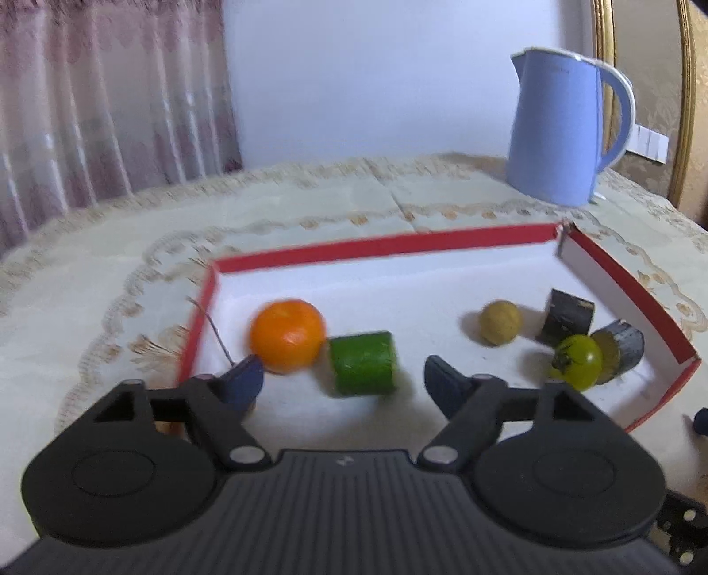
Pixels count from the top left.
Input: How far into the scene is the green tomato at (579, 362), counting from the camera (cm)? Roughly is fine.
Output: 14
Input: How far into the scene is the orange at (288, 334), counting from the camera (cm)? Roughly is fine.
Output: 17
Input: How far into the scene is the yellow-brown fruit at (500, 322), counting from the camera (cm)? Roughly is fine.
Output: 18
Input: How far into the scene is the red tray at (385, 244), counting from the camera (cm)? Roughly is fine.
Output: 25
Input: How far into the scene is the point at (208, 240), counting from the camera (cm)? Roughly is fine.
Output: 33
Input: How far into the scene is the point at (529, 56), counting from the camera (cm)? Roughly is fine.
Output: 33
